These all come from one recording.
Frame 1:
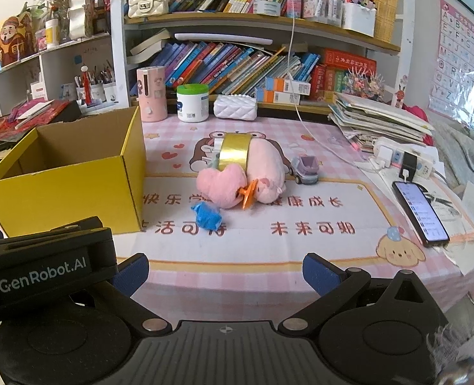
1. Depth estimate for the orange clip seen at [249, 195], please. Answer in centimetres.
34.6 cm.
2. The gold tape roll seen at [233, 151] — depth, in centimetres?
37.3 cm.
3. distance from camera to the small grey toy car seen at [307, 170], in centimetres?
41.8 cm.
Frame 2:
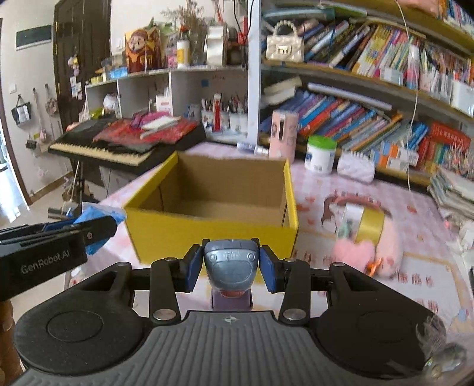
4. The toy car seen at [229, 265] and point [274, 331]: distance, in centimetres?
6.5 cm.
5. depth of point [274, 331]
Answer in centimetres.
5.0 cm.
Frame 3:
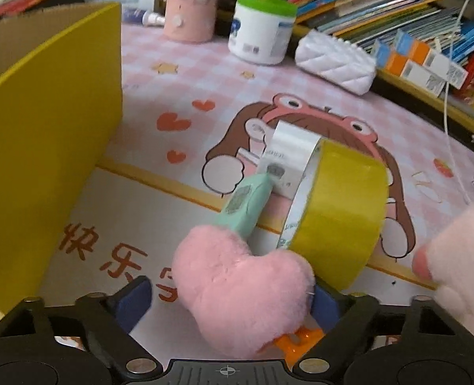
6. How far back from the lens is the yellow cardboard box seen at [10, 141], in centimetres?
10.9 cm.
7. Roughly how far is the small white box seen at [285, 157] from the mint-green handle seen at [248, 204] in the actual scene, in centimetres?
5.5 cm.
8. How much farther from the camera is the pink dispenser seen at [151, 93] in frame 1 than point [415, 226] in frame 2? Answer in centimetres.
19.5 cm.
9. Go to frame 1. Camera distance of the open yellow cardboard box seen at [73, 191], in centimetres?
24.8 cm.
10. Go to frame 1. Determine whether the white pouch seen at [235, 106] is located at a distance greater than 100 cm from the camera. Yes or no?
No.
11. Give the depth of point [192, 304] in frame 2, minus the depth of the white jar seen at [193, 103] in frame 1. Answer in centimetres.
-32.5 cm.
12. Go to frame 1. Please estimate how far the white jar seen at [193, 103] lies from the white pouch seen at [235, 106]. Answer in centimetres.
12.1 cm.
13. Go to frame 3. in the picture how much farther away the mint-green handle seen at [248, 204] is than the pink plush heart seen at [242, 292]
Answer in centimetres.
6.9 cm.
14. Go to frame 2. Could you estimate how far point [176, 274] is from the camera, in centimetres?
9.0 cm.
